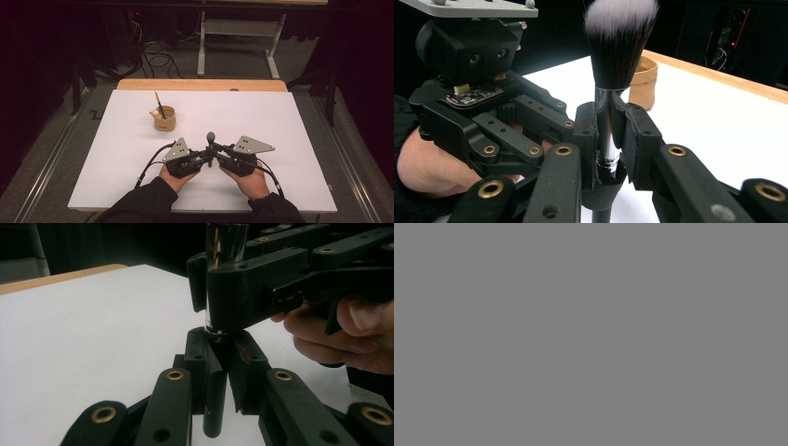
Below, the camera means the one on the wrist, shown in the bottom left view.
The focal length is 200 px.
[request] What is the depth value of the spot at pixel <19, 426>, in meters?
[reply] 0.151 meters
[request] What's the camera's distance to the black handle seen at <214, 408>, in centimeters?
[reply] 9.3 centimeters
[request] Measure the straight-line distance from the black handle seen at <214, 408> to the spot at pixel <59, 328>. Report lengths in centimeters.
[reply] 25.3 centimeters
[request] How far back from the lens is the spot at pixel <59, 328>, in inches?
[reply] 10.2 inches
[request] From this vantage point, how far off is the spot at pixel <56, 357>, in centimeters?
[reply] 21.6 centimeters
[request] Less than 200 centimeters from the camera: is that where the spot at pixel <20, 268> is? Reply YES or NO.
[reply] YES
